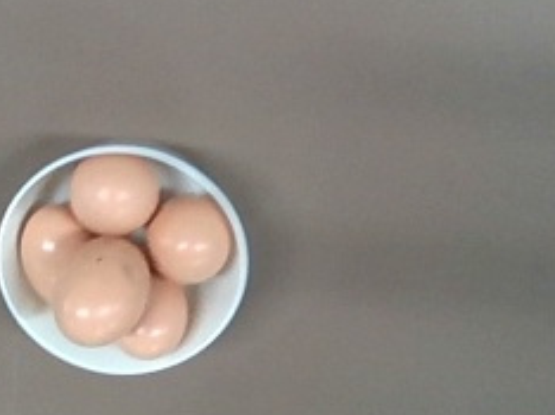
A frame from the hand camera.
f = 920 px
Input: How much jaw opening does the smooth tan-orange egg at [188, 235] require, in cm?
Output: I'd estimate 3.9 cm.
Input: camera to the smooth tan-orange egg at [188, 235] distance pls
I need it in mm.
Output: Approximately 426 mm.
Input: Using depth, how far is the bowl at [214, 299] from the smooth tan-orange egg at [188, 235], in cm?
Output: Somewhere around 4.7 cm.
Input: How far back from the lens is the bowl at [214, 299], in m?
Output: Estimated at 0.456 m.
